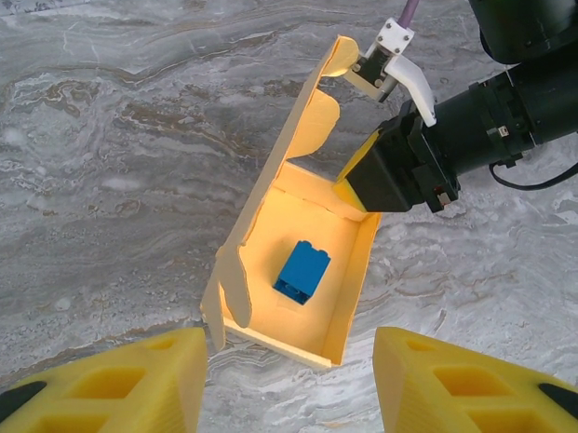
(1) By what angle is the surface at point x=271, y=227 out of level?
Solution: 2°.
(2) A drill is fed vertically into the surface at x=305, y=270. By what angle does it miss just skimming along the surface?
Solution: 86°.
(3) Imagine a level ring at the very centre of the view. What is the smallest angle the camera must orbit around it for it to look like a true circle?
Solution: 29°.
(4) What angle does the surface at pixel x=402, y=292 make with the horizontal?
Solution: 0°.
